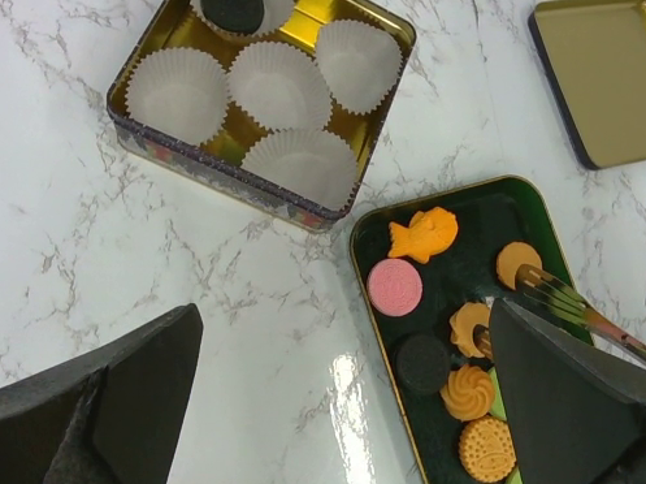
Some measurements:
Of the round orange cookie @ [486, 445] and the pink cookie @ [394, 282], the object with the larger distance to the gripper's fingertips is the round orange cookie.
The answer for where the paper cup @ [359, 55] is vertically in the image relative to the pink cookie @ [394, 282] is up.
From the camera's view, the paper cup is located, with respect to the hand, on the right.
